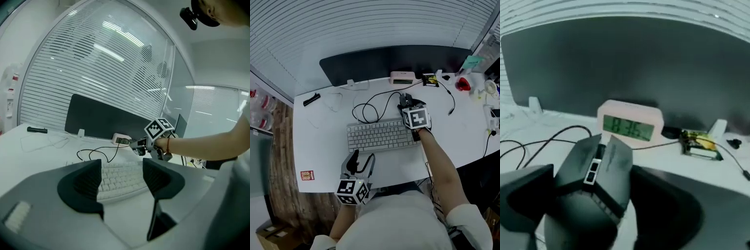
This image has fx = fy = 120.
### Which one is more in the foreground, the pink clock seen at [630, 126] or the black wired mouse seen at [589, 208]?
black wired mouse

### how far away is point [553, 143] from the camera in this shot
Give it in inches.
9.3

### Work out how far point [585, 191] is from the camera's viewpoint. Give it in inches.
3.7

### how far away is point [695, 114] from the camera in this shot
Give it in inches.
11.5

### Could you estimate how far point [504, 158] is from the camera (inches)?
6.6

### Relative to the camera, is point [592, 71] farther off than point [644, 32]? True or false?
True.

### What depth would a depth sensor at the camera report for point [642, 22] (inches)?
7.3

